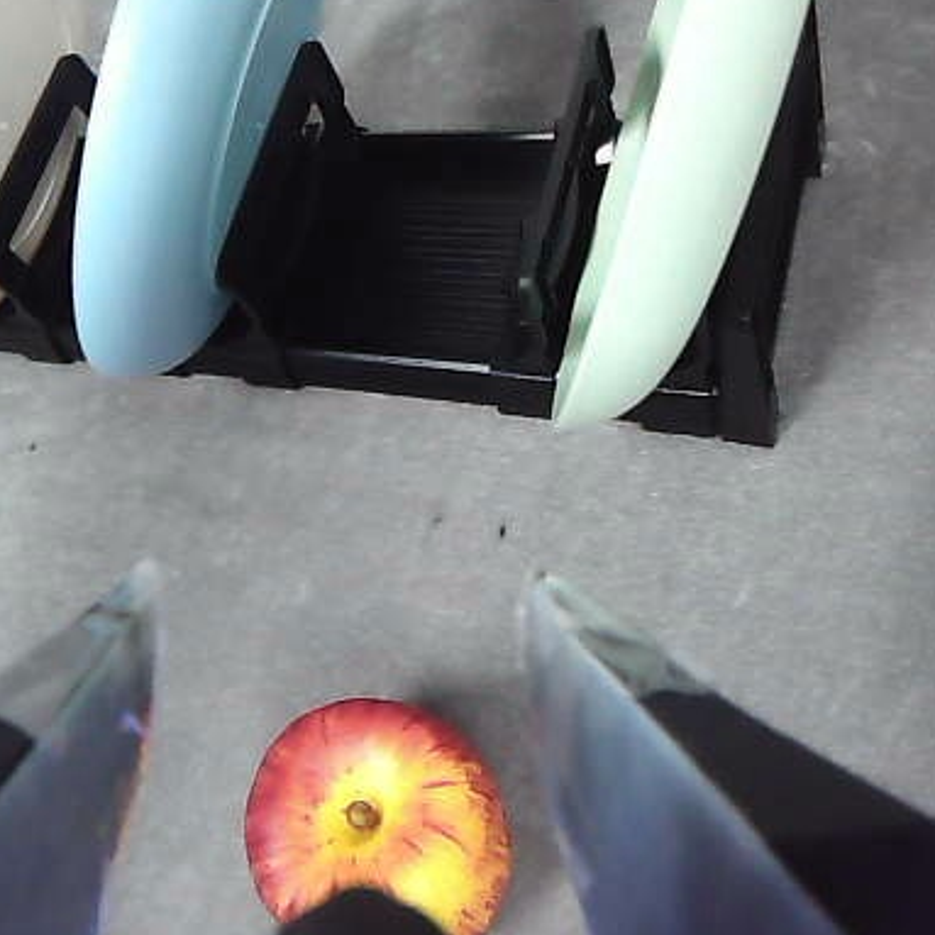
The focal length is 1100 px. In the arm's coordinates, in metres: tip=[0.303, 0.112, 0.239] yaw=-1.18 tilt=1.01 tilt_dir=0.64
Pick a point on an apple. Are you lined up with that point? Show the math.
Apple: pixel (374, 814)
Going straight down, the gripper lands at: (617, 908)
Error right in the image ≈ -0.054 m
Error up in the image ≈ 0.017 m
Image right, in the arm's axes = (cos(yaw), sin(yaw)) = (cos(-1.18), sin(-1.18)) = (0.381, -0.925)
Image up, in the arm's axes = (-sin(yaw), cos(yaw)) = (0.925, 0.381)
Move = error right · image right + error up · image up = -0.054 · (0.381, -0.925) + 0.017 · (0.925, 0.381) = (-0.005, 0.056) m
New position = tip + move = (0.303, 0.112) + (-0.005, 0.056) = (0.298, 0.168) m
Length of the move = √((-0.005)² + 0.056²) = 0.056 m
Lined up (within 0.02 m)? 0.056 ≥ 0.02, so no
